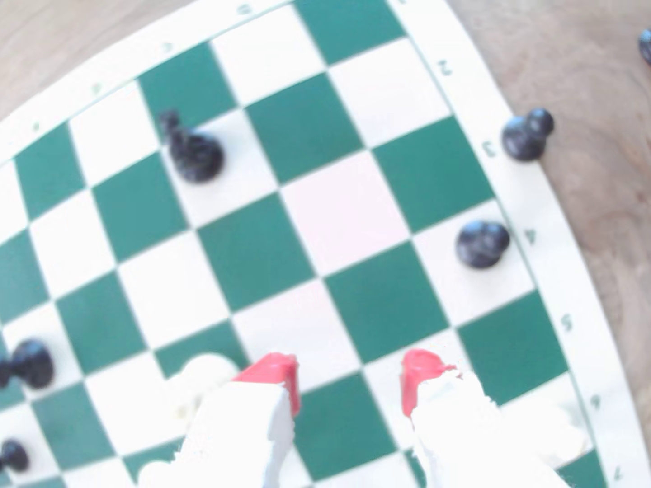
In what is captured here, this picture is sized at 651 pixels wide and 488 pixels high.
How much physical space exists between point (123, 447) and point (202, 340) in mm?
61

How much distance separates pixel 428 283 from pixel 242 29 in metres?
0.13

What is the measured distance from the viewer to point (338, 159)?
211mm

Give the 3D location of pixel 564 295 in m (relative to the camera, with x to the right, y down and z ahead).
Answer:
(0.093, 0.020, 0.200)

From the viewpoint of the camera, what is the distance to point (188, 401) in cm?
19.2

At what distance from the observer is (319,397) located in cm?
20.3

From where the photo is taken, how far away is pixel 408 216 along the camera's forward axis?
207 millimetres

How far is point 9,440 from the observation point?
8.10 inches

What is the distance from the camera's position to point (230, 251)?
0.21 m

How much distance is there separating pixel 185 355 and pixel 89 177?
0.09m

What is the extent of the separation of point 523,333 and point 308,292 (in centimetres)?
8.3

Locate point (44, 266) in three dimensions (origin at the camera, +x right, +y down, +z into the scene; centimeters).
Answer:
(-12.4, 0.9, 21.6)

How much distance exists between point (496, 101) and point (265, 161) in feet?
0.31

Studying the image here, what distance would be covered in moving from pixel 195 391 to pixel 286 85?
12.4cm

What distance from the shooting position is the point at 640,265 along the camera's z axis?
0.656ft

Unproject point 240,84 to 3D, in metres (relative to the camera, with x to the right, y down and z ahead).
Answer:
(-0.035, -0.065, 0.216)

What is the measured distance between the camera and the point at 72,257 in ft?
0.71

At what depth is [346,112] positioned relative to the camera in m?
0.21
